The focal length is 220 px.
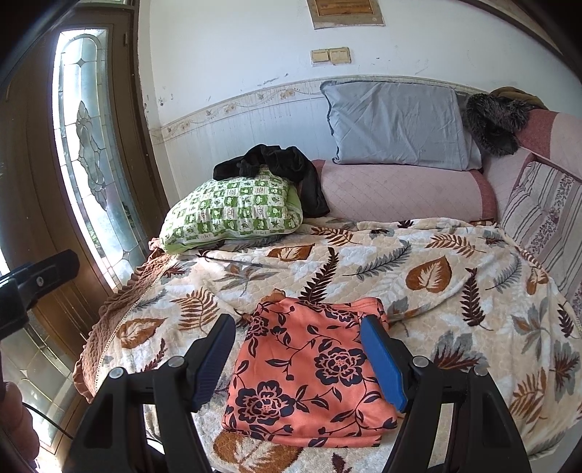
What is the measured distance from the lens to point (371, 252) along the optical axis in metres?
0.60

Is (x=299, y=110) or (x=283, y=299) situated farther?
(x=299, y=110)

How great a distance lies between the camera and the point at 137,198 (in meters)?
0.97

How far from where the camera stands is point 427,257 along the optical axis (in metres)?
0.55

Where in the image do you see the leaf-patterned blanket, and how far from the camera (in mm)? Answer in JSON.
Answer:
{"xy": [436, 309], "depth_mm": 404}

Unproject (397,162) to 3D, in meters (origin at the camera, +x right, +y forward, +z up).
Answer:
(0.391, 0.743, 0.363)

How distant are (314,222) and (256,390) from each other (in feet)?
1.97

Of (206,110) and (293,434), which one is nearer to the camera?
(293,434)

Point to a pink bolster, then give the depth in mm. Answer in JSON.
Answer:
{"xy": [393, 192], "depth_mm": 701}

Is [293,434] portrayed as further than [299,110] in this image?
No

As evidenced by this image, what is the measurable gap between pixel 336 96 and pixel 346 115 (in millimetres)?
94

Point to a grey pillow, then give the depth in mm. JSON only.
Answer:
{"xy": [396, 123], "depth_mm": 685}

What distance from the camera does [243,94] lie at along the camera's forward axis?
33.41 inches

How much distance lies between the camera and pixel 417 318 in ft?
1.31

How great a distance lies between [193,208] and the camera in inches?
27.27

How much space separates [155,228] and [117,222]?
267 millimetres

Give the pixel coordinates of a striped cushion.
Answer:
[546,218]

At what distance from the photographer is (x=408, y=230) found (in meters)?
0.67

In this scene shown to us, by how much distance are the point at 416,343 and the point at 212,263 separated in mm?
591

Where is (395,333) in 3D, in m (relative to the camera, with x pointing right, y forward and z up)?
(0.191, 0.378, -0.146)

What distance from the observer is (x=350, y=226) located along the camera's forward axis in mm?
745
